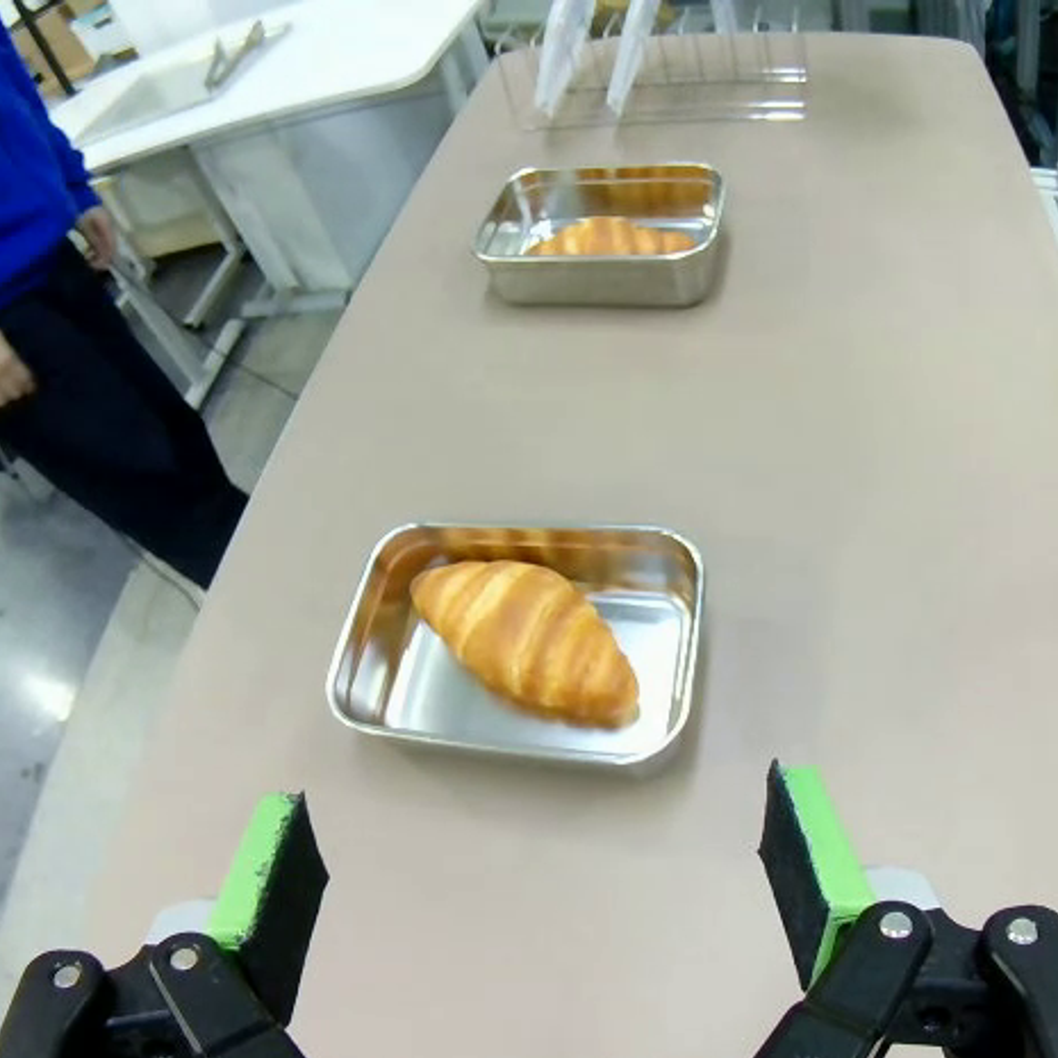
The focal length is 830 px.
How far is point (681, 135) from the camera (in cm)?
71.8
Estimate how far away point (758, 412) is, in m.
0.513
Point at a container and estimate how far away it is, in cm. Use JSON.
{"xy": [397, 683], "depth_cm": 46.6}
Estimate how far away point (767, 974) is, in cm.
33.6
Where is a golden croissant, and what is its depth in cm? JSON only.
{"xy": [513, 620], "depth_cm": 42.2}
